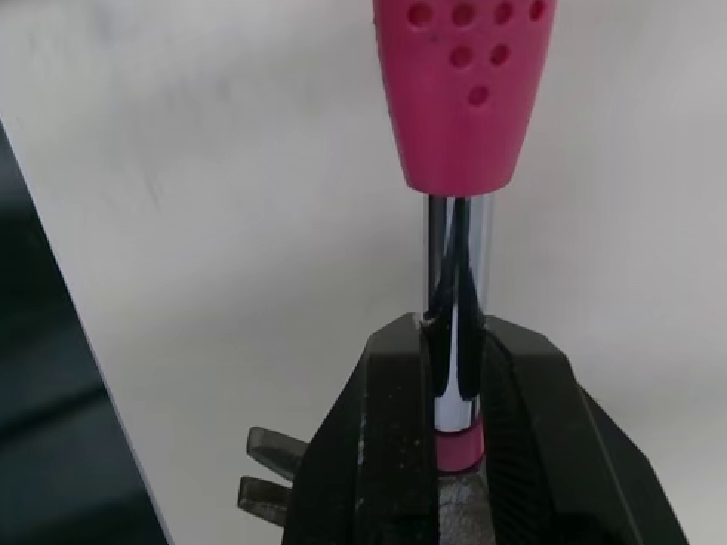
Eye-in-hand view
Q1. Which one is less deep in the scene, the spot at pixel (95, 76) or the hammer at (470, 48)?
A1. The hammer at (470, 48).

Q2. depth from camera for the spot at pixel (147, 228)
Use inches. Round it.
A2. 6 in.

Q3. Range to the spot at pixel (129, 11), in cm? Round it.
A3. 15 cm.

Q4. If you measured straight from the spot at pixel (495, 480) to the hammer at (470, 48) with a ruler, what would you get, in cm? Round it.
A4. 6 cm.

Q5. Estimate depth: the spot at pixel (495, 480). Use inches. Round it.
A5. 3 in.

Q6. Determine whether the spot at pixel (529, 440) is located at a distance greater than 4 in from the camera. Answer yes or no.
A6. No.

